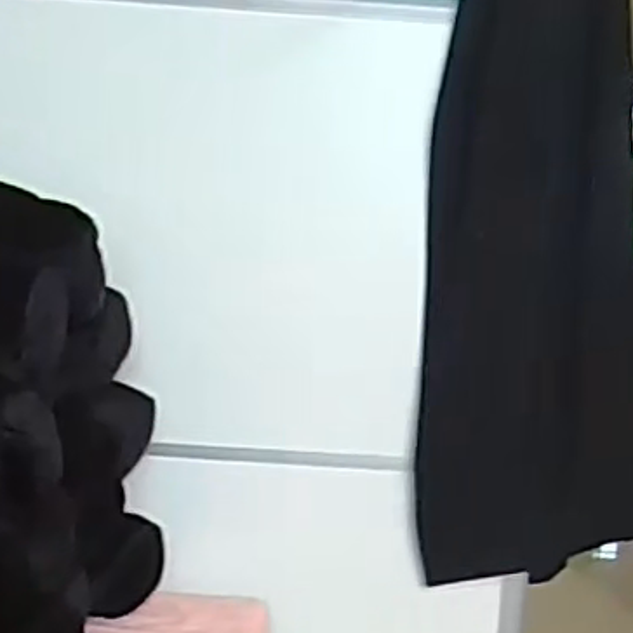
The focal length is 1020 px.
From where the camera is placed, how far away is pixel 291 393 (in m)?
1.20

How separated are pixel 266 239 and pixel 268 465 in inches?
10.50

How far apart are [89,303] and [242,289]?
0.724ft

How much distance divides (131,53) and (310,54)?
18.9 centimetres

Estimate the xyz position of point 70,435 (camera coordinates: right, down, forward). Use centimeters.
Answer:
(-23.2, 11.5, 99.7)

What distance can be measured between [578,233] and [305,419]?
381 millimetres

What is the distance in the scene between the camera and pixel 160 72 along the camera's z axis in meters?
1.15

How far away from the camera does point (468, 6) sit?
3.653ft

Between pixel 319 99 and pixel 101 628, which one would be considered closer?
pixel 101 628

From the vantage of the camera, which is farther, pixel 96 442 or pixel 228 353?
pixel 228 353

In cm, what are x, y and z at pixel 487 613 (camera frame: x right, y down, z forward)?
(20.3, 35.3, 118.3)

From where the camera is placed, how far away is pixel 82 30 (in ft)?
3.70

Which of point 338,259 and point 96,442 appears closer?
point 96,442

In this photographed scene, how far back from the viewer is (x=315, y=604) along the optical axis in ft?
4.00

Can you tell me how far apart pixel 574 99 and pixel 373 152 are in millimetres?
228

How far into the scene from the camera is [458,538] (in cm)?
116.1

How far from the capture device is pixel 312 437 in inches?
47.44

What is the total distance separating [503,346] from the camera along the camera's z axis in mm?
1105

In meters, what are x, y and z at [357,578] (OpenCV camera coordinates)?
(0.049, 0.314, 1.210)

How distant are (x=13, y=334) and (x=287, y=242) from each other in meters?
0.38

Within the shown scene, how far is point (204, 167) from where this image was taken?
1.17m
